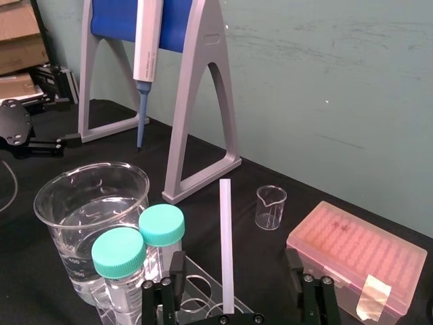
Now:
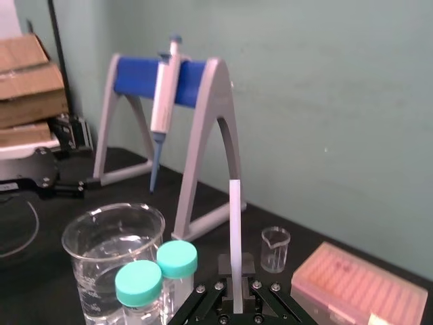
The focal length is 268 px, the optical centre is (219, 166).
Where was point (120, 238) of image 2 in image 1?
[101, 200]
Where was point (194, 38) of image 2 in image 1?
out of view
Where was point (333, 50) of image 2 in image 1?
out of view
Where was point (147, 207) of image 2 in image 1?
[128, 166]
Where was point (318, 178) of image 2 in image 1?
[317, 131]
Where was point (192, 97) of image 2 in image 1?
[179, 40]
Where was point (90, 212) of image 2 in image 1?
[67, 173]
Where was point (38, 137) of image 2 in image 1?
[21, 89]
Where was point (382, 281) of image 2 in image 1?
[380, 240]
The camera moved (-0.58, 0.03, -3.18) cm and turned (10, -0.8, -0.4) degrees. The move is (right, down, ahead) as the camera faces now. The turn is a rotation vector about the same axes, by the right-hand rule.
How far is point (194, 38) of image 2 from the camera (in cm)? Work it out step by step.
Match in image 1: out of view, so can't triangulate
Depth ≈ 86.5 cm
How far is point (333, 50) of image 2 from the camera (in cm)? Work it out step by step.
Match in image 1: out of view, so can't triangulate
Depth ≈ 59.9 cm
